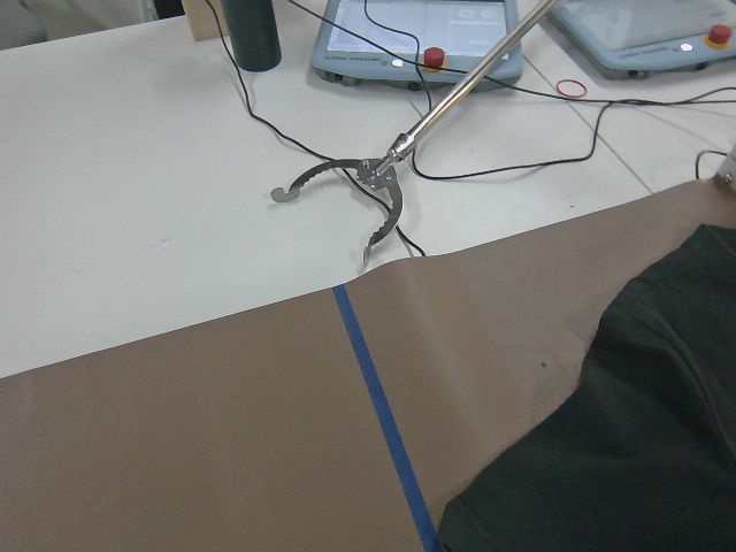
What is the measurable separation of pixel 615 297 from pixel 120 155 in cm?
60.5

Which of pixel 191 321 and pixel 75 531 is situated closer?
pixel 75 531

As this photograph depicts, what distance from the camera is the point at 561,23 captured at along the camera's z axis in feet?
2.696

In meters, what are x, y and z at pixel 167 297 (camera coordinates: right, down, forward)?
(-0.208, 0.019, 0.554)

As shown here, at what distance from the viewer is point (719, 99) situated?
73.5 cm

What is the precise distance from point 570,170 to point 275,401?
47.9 cm

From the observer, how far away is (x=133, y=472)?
1.136ft

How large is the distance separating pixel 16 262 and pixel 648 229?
2.100 ft

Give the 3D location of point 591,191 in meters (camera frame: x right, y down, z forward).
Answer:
(0.266, -0.104, 0.637)

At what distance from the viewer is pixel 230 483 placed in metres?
0.340

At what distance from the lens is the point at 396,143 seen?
643 mm

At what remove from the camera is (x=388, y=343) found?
398 mm

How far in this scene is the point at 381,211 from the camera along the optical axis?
622mm

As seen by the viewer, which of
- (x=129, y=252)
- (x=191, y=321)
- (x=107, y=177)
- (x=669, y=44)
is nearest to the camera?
(x=191, y=321)

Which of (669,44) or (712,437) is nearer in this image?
(712,437)

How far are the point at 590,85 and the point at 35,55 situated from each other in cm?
84.3

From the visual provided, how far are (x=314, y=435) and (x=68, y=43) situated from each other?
0.818m

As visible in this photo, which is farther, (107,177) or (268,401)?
(107,177)

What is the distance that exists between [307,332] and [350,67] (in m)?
0.478

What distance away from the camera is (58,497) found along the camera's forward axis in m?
0.337

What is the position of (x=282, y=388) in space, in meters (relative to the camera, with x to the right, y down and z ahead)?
(-0.061, 0.077, 0.379)

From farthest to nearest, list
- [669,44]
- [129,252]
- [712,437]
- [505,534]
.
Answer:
[669,44], [129,252], [712,437], [505,534]

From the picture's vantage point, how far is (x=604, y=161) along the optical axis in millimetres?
668
